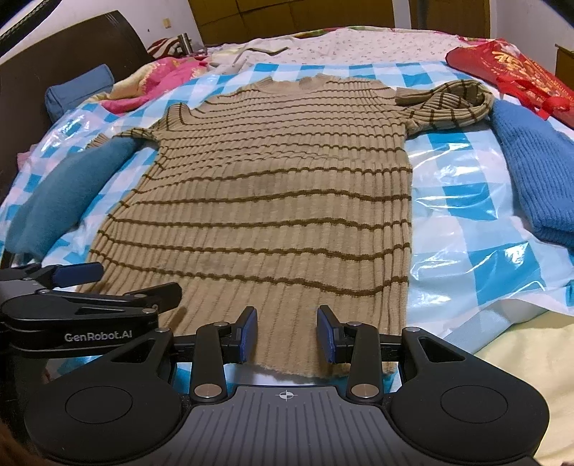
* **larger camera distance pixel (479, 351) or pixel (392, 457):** Pixel (479, 351)
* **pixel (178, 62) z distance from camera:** 0.844 metres
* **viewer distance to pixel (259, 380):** 0.158 metres
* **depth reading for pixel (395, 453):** 0.036 metres
